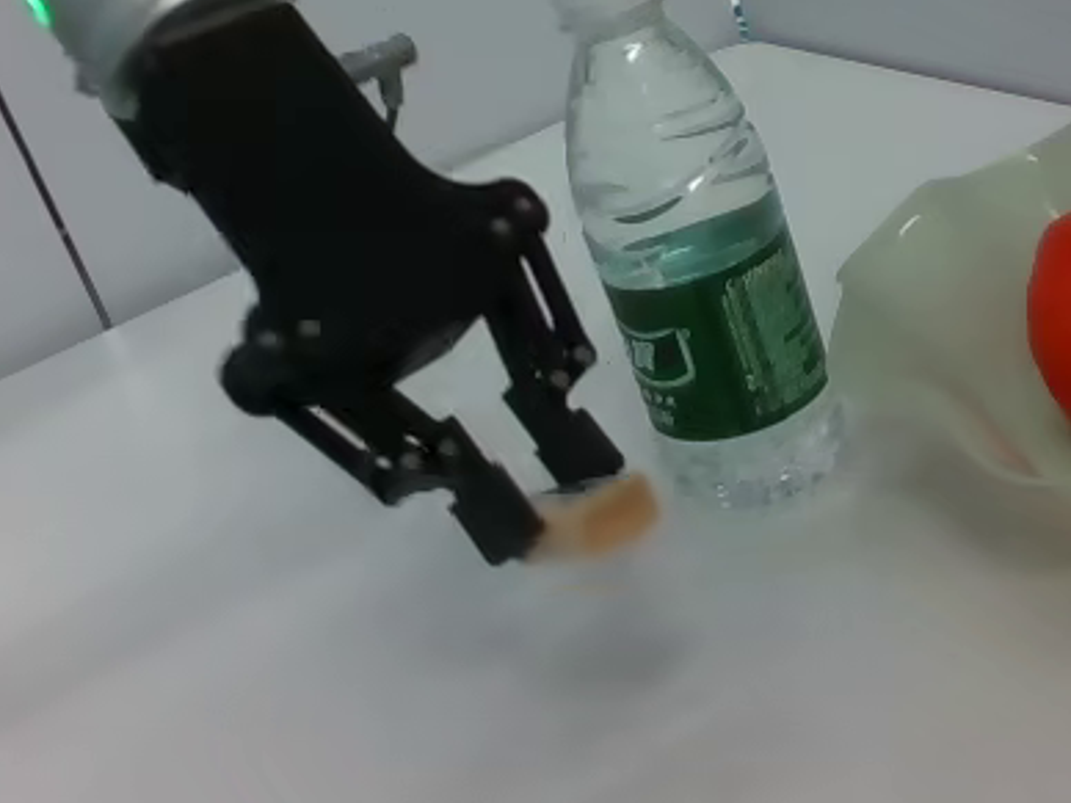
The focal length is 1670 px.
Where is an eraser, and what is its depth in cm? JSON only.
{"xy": [603, 522], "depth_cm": 39.9}
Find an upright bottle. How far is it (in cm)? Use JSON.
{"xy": [694, 244], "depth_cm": 48.1}
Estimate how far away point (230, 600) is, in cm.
57.5
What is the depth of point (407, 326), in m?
0.376
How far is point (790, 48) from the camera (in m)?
0.960
